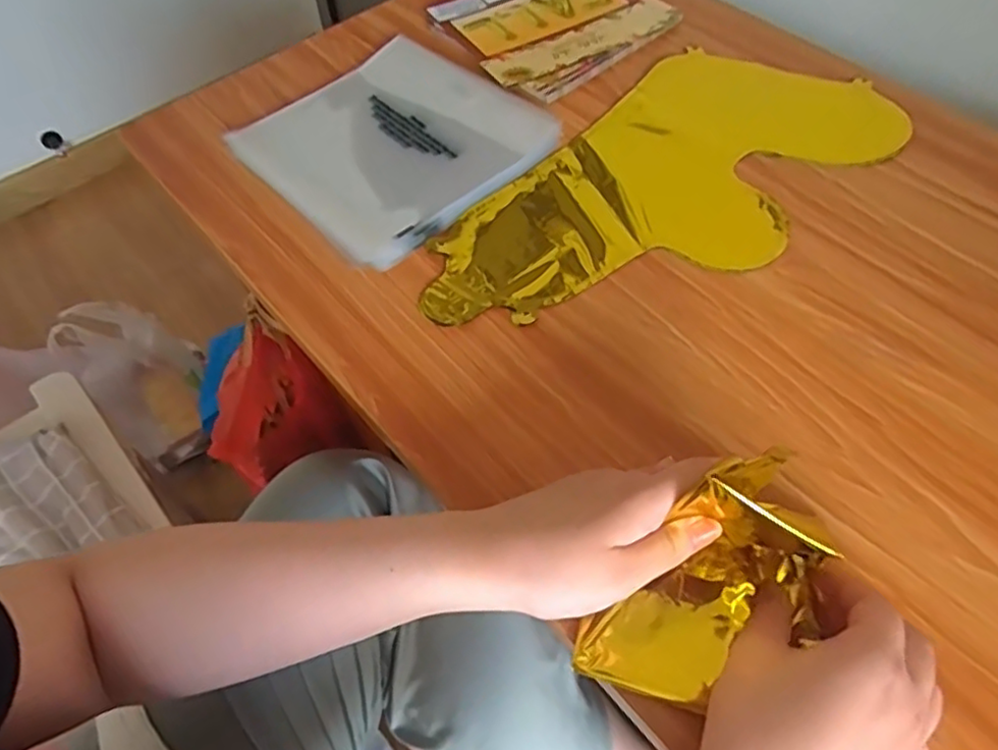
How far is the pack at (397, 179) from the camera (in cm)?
56.2
